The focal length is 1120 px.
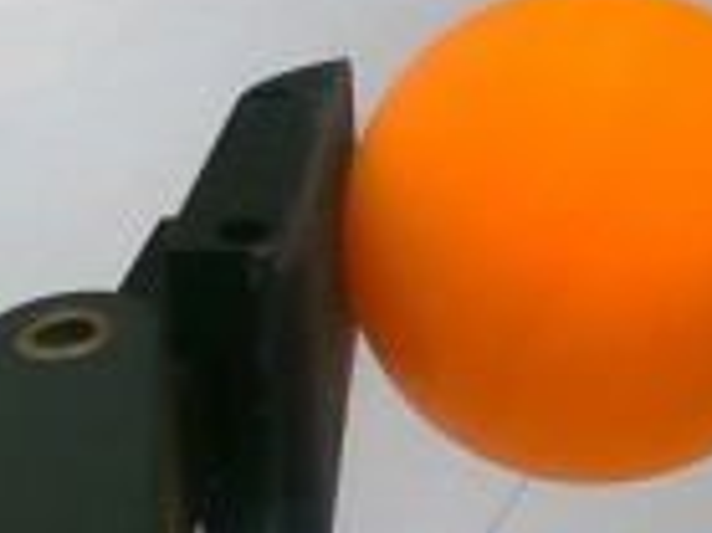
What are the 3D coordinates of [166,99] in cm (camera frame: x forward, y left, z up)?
(40.1, 6.5, 5.8)

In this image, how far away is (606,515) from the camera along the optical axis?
0.28 metres

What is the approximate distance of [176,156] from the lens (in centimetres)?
38.0

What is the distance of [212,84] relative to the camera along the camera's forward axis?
1.336ft

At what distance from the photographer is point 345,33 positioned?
1.423 feet

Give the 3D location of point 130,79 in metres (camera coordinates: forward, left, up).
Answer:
(0.410, 0.079, 0.067)

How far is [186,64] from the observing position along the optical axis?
1.368ft

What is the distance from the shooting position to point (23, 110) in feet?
1.30

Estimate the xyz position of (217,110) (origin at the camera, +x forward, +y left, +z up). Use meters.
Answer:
(0.398, 0.047, 0.055)

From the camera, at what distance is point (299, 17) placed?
0.44 meters

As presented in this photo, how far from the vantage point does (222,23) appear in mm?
435

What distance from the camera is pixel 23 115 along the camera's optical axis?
1.294ft
